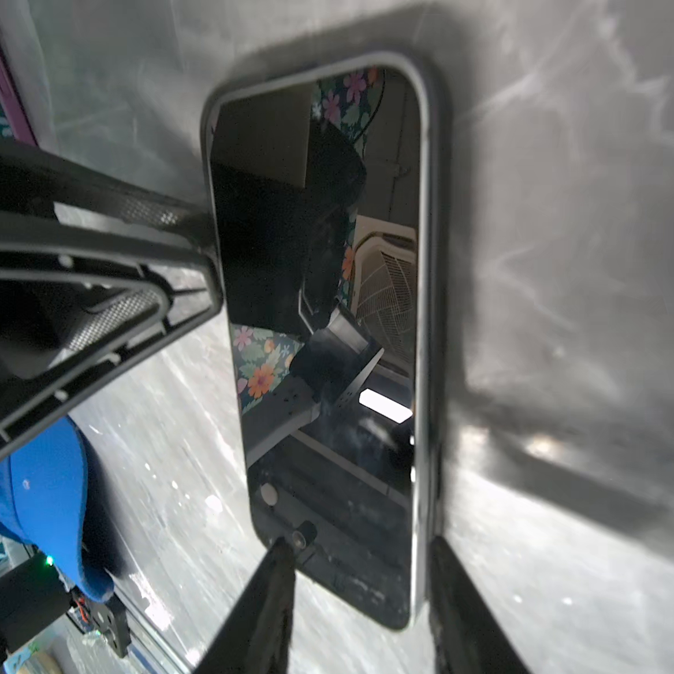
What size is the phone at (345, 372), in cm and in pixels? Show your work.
Physical span ≈ 15.1 cm
Edges: (313, 68), (371, 617)
Span in pixels = √((371 − 313)² + (617 − 68)²) = 552 px
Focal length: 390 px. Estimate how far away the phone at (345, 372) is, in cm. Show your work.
Depth = focal length × physical span ÷ span in pixels = 390 × 15.1 ÷ 552 = 10.7 cm
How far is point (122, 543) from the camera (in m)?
0.30
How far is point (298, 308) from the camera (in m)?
0.12
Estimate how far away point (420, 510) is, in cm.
11.0
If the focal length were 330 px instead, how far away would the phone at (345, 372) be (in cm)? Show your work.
Depth = focal length × physical span ÷ span in pixels = 330 × 15.1 ÷ 552 = 9.0 cm
